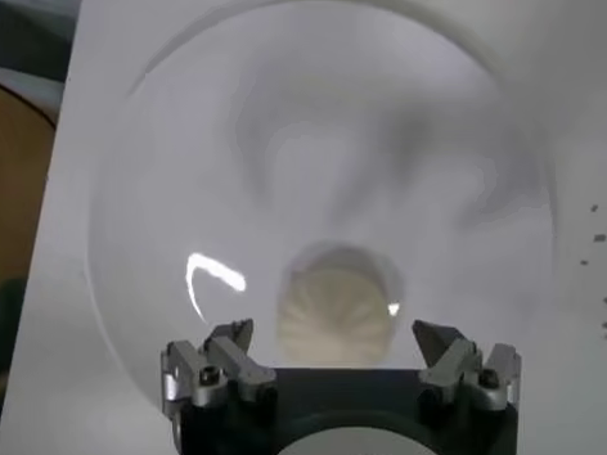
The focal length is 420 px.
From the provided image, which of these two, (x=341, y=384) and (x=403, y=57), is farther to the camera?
(x=403, y=57)

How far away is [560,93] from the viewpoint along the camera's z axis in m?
0.291

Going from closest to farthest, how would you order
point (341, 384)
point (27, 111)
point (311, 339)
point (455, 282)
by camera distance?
point (341, 384) → point (311, 339) → point (455, 282) → point (27, 111)

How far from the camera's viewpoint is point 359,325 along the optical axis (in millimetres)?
272

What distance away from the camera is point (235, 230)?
0.308 m

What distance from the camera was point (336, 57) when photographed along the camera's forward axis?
28.2 cm

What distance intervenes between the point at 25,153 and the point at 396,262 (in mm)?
1135

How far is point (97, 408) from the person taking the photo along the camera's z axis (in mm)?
331

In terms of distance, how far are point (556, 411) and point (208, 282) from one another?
0.918 feet

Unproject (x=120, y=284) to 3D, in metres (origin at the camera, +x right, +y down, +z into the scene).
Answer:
(-0.129, 0.040, 0.299)

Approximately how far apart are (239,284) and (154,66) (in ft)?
0.559

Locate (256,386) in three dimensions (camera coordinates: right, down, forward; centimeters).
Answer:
(-1.6, 5.4, 14.4)

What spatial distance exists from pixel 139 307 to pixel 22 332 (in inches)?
4.20

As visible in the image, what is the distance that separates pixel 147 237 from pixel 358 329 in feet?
0.532

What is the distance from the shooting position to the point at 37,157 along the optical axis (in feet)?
3.590

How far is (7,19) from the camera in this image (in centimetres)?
82.2

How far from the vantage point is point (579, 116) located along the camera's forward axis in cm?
29.1

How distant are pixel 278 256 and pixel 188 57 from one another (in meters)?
0.148

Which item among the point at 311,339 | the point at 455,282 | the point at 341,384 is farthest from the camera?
the point at 455,282

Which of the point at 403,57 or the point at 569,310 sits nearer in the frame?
the point at 403,57

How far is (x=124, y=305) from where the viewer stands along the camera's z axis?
0.984 ft

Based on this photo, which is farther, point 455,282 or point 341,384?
point 455,282

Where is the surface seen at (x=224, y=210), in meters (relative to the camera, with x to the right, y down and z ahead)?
(-0.057, -0.013, 0.307)
